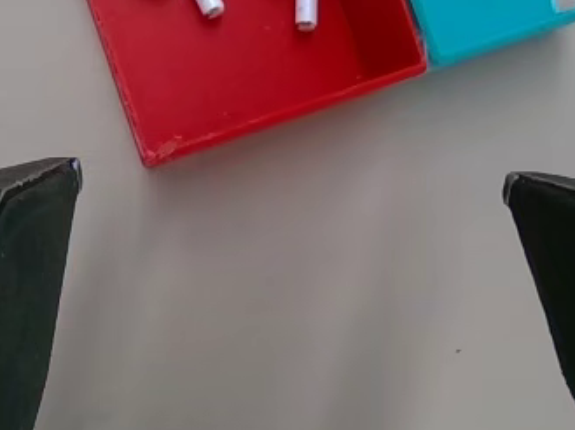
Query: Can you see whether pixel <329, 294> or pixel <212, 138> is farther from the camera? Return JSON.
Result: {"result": "pixel <329, 294>"}
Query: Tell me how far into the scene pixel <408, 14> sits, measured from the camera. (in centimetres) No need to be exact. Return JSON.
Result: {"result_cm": 17}
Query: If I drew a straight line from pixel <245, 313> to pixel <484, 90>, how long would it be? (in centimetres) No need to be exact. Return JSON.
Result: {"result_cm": 10}
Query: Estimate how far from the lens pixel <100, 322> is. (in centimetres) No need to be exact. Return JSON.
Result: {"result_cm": 17}
